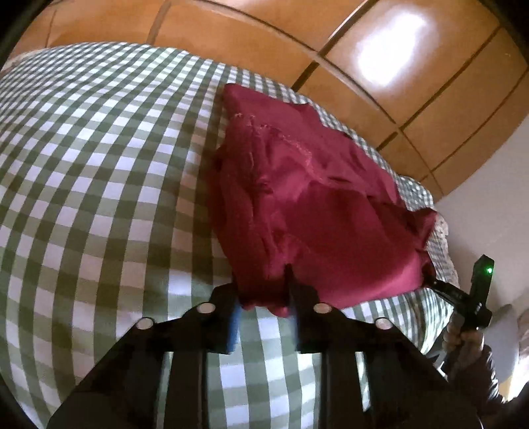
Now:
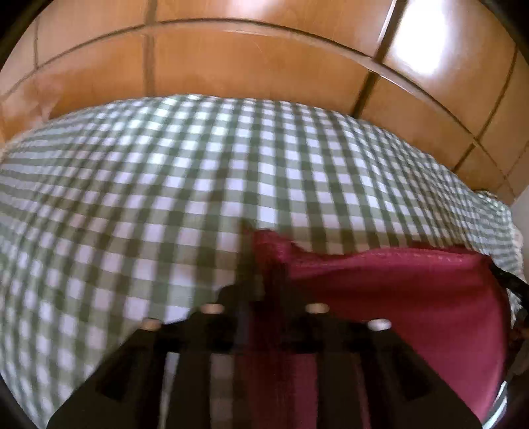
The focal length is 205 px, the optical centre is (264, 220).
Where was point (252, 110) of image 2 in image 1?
[224, 70]
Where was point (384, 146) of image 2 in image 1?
hidden
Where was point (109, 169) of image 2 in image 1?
[127, 76]
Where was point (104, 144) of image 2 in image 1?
[121, 64]
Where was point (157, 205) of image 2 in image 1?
[162, 95]
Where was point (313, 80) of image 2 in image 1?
[271, 61]
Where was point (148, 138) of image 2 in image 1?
[154, 67]
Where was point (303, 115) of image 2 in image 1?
[257, 80]
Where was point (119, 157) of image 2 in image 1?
[134, 72]
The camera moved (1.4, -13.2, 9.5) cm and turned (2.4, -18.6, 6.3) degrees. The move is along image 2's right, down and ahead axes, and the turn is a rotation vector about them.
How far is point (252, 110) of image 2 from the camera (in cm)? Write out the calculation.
Match in image 1: (224, 70)
Lens distortion: too large to triangulate
Depth: about 26.8 cm
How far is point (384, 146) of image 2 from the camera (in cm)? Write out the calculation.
Match in image 1: hidden, so can't triangulate
Depth: about 29.0 cm
